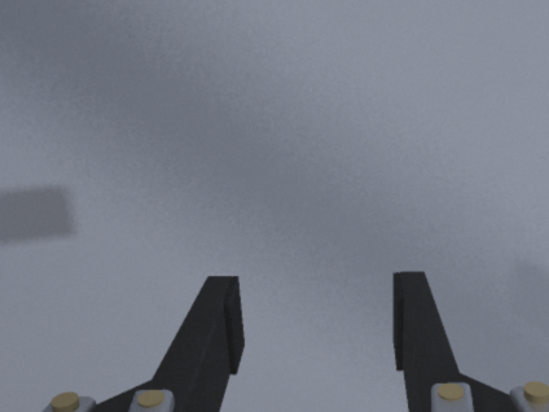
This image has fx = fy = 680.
[request] How far away from the viewer does the spot at pixel (109, 347) sit? (Unit: millimetres) Leave out the unit.
[reply] 320
[request] Between the spot at pixel (536, 117) and the spot at pixel (26, 23), what's the distance? (Unit: millimetres) Leave out the unit.
[reply] 201
[request] Given the spot at pixel (339, 297) and the spot at pixel (534, 58), return the one farther from the camera.
[reply] spot at pixel (339, 297)
[request] What depth would a depth sensor at the camera report for the spot at pixel (474, 174)? (Unit: millimetres) Leave out the unit.
[reply] 274
